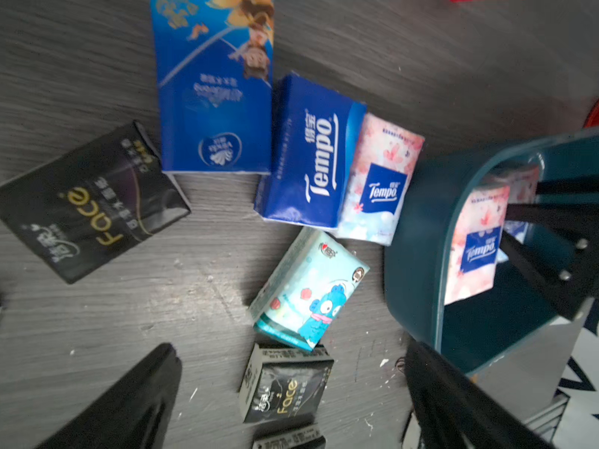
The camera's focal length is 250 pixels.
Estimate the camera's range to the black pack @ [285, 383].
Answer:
About 7.1 inches
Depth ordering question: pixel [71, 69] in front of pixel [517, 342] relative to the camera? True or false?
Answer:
True
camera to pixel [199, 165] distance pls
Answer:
About 4.4 inches
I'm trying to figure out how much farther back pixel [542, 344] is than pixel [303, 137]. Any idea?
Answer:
About 12.6 inches
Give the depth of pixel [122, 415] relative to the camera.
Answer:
About 2.7 inches
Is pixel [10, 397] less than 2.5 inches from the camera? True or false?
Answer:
False
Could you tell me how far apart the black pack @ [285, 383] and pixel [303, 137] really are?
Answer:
About 6.1 inches
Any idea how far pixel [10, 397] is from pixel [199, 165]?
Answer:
About 6.1 inches
